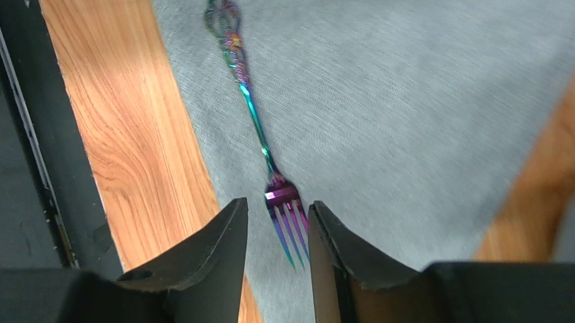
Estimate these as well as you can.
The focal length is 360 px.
Point 434,232 nearer to the lens than point 41,205? Write 1 for yes and 0 for no.

0

Find the distance between point 375,10 and the camera.

268 millimetres

Distance from camera: which is greater, point 569,212 or point 538,204?

Point 538,204

Could you estimate how far point 350,11 is from the camera?

265 millimetres

How far away does point 46,37 sit from the point where this was shot?

240 millimetres

What's the length of the vector from point 375,10 to point 46,37?

235 millimetres

Could you work out the distance between point 569,212 and point 41,205?

384 millimetres

